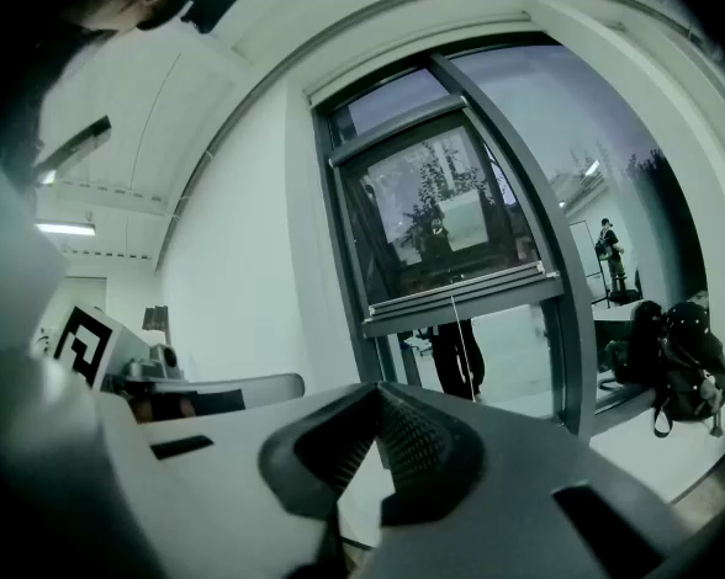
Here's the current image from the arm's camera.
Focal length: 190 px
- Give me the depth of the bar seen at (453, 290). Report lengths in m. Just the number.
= 0.594
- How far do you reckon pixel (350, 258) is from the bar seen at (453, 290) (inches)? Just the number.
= 16.7
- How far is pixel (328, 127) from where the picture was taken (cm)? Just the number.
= 98.7
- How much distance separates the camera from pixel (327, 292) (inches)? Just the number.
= 26.5
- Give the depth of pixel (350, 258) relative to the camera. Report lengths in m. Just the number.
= 0.778
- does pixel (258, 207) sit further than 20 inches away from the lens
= Yes.
